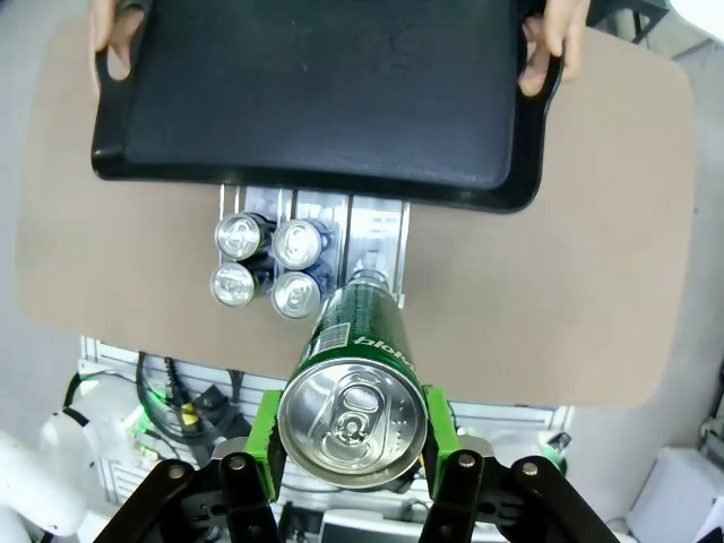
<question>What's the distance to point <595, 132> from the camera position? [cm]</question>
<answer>51.2</answer>
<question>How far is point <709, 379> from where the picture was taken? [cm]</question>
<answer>146.9</answer>
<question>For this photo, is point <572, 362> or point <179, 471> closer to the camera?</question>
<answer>point <179, 471></answer>
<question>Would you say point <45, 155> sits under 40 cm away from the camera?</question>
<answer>no</answer>
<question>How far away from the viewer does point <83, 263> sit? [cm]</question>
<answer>58.2</answer>
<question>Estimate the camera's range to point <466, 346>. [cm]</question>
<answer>56.8</answer>
